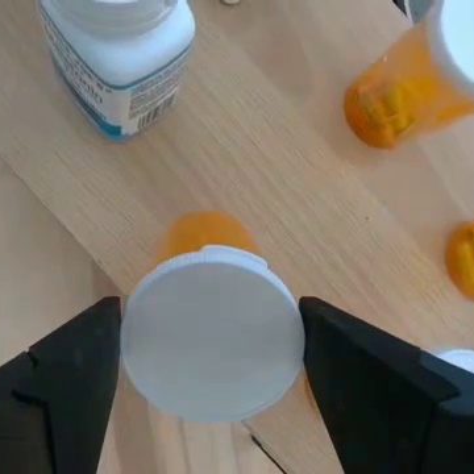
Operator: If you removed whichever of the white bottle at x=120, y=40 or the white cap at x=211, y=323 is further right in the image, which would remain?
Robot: the white bottle
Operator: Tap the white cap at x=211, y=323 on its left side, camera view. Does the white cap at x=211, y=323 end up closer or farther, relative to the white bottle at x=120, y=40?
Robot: farther
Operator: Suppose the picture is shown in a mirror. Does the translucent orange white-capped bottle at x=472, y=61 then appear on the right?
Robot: no
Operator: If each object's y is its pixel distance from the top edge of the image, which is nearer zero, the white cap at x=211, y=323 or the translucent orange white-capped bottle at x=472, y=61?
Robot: the translucent orange white-capped bottle
